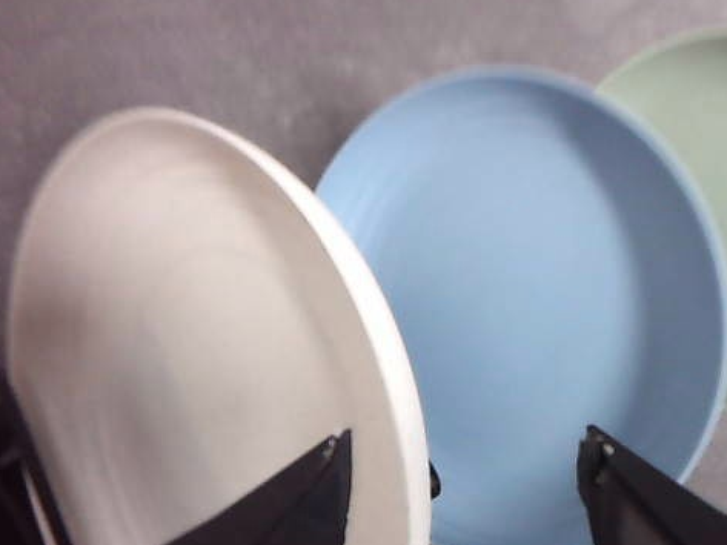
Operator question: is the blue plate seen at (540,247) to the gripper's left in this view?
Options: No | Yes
No

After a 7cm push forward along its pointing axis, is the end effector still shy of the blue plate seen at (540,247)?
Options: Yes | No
Yes

